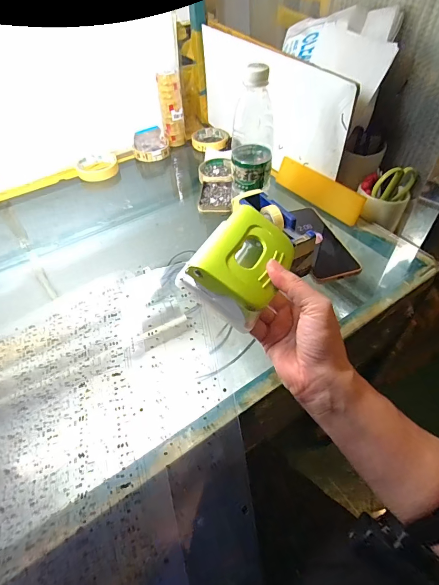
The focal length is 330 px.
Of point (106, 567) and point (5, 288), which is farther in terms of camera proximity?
point (5, 288)

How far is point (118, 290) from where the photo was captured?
1.003 feet

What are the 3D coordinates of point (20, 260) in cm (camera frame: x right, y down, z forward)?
(-47.2, -7.5, 79.1)

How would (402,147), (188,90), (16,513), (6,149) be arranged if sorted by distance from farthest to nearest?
(188,90) > (6,149) > (402,147) > (16,513)

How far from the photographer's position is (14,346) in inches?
13.34

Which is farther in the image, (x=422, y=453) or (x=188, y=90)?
(x=188, y=90)

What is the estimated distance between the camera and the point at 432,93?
1.643 feet

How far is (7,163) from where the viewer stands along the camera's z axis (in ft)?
2.20

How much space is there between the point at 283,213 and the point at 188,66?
545 mm

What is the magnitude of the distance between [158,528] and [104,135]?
76.5 cm

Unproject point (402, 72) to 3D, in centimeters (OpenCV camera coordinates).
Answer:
(29.5, -35.4, 53.6)

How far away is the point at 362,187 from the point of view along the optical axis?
586 mm

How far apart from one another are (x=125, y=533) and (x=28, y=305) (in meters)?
0.79

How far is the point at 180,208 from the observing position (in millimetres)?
918

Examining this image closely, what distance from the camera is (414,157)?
0.56 m

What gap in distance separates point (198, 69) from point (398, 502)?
34.10 inches

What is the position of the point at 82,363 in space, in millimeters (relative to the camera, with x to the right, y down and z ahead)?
(-119, 61, 289)

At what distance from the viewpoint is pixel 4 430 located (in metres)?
0.30

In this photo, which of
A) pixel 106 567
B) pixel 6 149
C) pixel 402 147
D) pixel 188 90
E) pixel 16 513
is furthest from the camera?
pixel 188 90

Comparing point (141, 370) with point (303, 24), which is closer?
point (141, 370)

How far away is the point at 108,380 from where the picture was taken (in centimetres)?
27.2

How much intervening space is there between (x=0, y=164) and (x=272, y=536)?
2.600 ft

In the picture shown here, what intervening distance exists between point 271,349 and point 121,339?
13.7 centimetres
